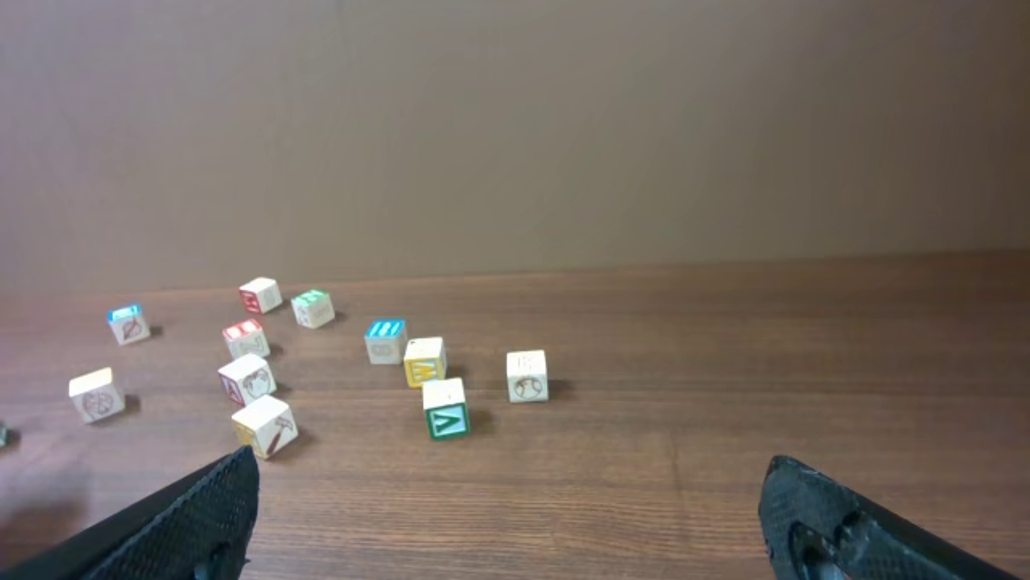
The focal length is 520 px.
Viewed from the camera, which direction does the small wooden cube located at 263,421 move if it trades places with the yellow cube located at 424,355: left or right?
right

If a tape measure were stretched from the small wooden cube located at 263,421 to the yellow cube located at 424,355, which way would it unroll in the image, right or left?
right

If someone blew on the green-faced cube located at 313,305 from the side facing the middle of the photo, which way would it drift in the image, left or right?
left

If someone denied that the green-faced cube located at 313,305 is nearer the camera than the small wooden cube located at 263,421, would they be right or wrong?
right

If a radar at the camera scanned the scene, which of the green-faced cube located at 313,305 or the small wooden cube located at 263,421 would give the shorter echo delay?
the small wooden cube

